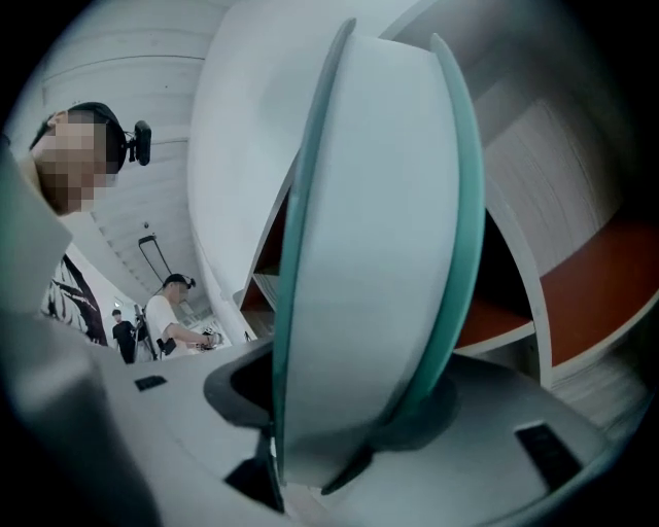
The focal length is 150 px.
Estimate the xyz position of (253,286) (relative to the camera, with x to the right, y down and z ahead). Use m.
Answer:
(-0.183, 0.061, 0.353)

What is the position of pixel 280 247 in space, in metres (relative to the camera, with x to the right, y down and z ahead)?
(-0.084, -0.024, 0.261)

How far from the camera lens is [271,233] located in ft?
0.658

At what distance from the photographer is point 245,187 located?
44.0 centimetres

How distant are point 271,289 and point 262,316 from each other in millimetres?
313

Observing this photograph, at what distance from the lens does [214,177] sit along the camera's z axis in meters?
0.598

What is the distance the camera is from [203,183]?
75.4cm

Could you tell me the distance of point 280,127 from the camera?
27.5 centimetres

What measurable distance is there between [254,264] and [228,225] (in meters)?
0.549

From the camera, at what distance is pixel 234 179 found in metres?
0.473

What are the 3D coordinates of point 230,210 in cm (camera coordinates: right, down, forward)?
(-41.7, -21.5, 57.3)

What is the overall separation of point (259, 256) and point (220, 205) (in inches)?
24.60

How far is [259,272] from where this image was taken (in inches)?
11.22

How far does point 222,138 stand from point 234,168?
18.0 centimetres

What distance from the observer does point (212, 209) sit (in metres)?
0.744

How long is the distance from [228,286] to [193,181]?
3.060 feet

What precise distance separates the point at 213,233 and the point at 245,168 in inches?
26.99

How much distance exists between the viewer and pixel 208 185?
691 mm
